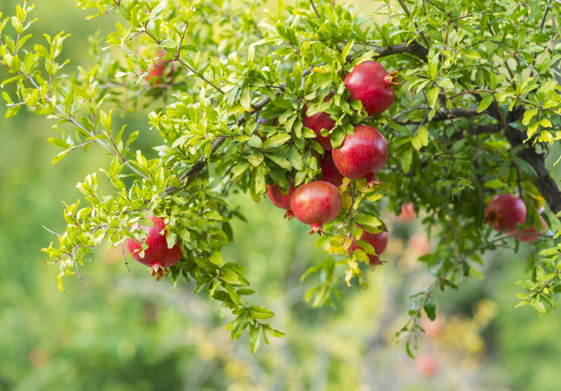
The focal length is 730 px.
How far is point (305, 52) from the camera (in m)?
1.074
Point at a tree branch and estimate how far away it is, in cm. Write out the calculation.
Pixel: (221, 140)
Edges: (167, 192), (321, 64)
Size in the image = sqrt((321 - 167)**2 + (192 - 64)**2) = 200 px
Actual size ~ 29.0 cm
Depth = focal length * actual size / size in the image = 730 * 29.0 / 200 = 105.8 cm
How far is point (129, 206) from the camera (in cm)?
97.1
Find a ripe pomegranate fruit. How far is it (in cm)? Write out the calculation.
Pixel: (155, 248)
Edges: (137, 223), (167, 273)
Size in the image = sqrt((167 - 137)**2 + (273 - 223)**2) = 58 px
Actual size ~ 8.1 cm
Depth = focal length * actual size / size in the image = 730 * 8.1 / 58 = 101.9 cm
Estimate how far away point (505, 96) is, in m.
0.979
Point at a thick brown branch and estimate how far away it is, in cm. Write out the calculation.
Pixel: (264, 100)
Edges: (165, 190), (423, 46)
Size in the image = sqrt((423 - 165)**2 + (190 - 46)**2) = 295 px
Actual size ~ 42.7 cm
Depth = focal length * actual size / size in the image = 730 * 42.7 / 295 = 105.7 cm
